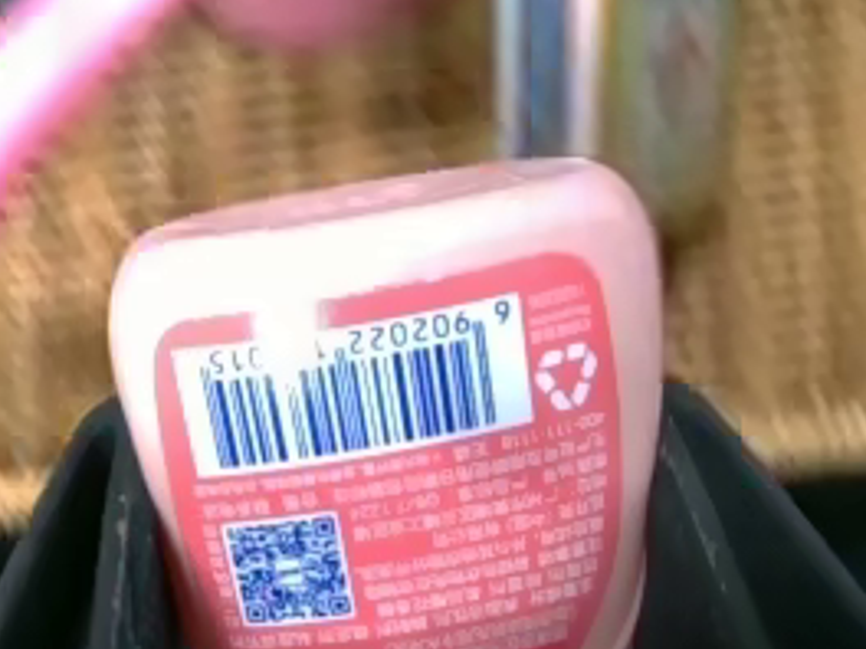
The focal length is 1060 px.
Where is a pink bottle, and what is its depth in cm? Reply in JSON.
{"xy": [391, 335], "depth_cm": 9.2}
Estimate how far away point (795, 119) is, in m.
0.241
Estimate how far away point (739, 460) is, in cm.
10.0
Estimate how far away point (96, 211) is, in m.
0.240
